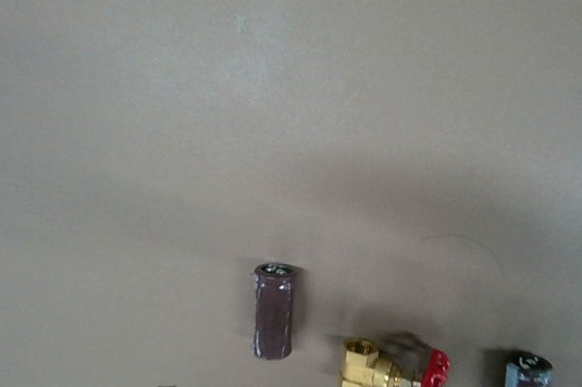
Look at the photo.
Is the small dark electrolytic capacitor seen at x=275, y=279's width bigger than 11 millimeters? yes
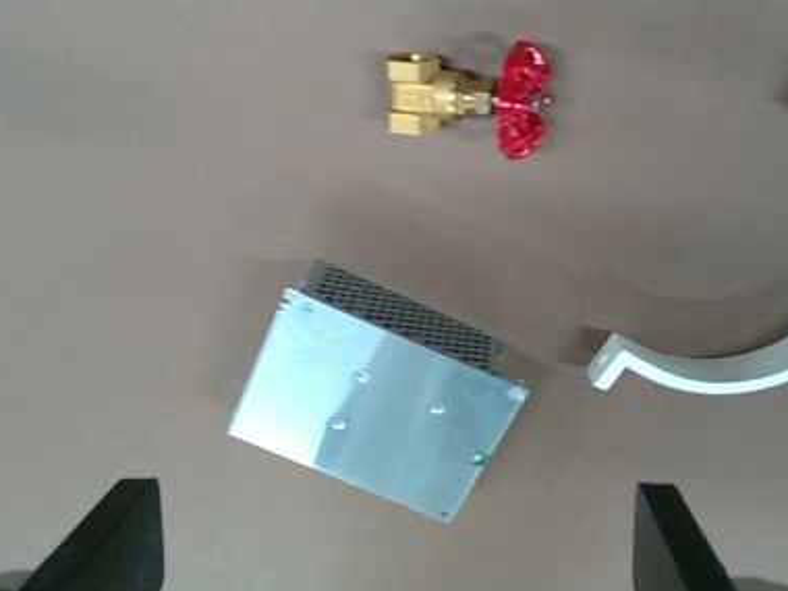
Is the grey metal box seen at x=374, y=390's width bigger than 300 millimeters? no
